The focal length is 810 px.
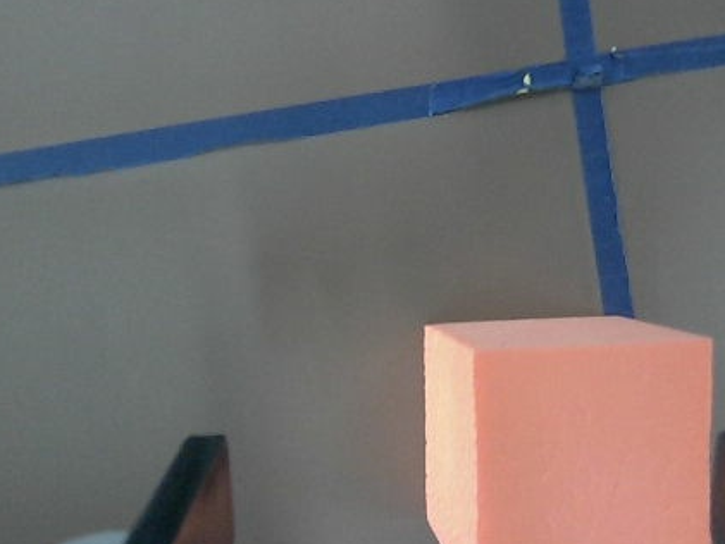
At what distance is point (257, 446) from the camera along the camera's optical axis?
24.4 cm

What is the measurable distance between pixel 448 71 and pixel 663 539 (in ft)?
0.472

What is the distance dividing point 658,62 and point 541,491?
0.142 meters

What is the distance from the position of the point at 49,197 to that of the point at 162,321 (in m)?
0.047

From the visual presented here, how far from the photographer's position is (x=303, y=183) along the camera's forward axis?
24.1 cm

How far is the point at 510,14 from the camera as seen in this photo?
0.244 metres

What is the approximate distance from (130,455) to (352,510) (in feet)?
0.222

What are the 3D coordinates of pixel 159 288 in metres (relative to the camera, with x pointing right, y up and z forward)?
(-0.059, -0.005, 0.239)

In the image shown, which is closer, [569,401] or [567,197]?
[569,401]

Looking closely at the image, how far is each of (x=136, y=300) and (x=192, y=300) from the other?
16mm

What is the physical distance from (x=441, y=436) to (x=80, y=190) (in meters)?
0.125

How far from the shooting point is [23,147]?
234mm

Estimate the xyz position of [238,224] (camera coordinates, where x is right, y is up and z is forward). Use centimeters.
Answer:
(-3.6, 1.4, 24.0)

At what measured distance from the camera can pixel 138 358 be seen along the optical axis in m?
0.239

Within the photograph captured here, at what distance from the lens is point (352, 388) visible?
246mm

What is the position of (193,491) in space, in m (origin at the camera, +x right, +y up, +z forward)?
(-0.026, -0.034, 0.126)

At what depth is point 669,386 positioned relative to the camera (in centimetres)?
19.0

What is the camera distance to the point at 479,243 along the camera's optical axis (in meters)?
0.247

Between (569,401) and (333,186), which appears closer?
(569,401)

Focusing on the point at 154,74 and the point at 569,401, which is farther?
the point at 154,74

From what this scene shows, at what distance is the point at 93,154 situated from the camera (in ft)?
0.771
